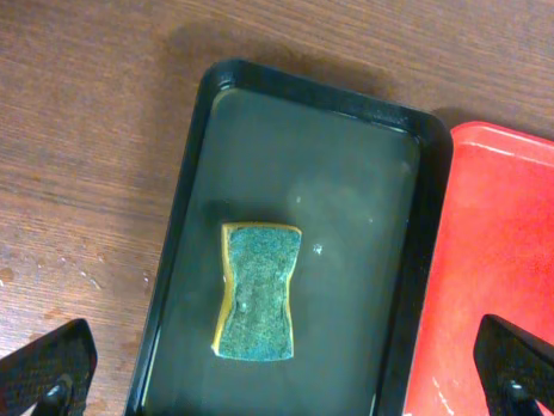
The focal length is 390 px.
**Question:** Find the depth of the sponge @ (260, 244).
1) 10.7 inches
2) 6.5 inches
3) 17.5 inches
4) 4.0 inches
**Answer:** 1) 10.7 inches

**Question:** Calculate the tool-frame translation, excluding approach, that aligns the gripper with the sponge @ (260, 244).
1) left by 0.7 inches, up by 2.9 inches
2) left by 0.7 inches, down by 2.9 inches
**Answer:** 2) left by 0.7 inches, down by 2.9 inches

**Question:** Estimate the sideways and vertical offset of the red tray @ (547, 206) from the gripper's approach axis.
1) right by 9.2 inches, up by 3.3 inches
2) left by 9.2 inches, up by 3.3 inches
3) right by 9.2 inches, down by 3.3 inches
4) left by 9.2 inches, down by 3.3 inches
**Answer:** 3) right by 9.2 inches, down by 3.3 inches

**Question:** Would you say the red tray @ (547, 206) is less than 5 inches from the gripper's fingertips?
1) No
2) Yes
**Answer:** 1) No

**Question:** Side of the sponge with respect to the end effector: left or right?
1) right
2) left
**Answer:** 2) left

